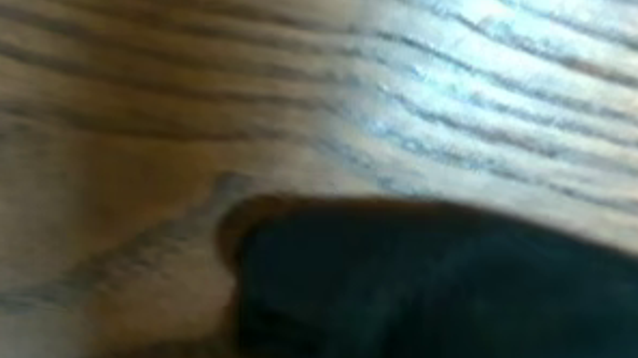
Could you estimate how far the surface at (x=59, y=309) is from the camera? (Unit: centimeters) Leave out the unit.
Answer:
9.7
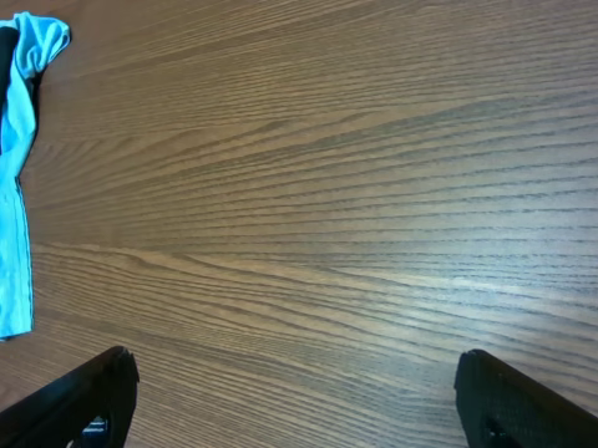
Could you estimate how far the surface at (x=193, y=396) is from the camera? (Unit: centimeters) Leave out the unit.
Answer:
32.7
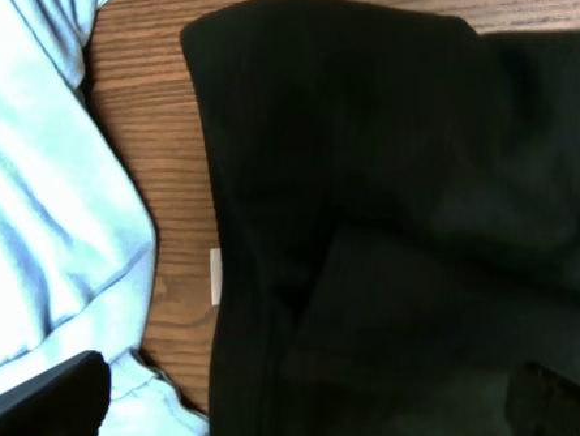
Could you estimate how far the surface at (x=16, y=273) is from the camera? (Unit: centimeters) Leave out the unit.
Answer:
20.4
